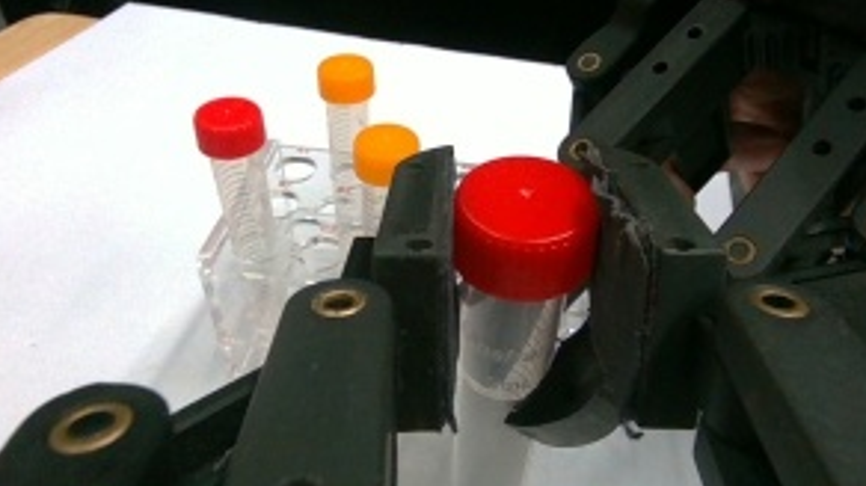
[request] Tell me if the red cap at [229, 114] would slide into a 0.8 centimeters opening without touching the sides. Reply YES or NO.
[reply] NO
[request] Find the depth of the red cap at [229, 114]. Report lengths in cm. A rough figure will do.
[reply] 20 centimeters
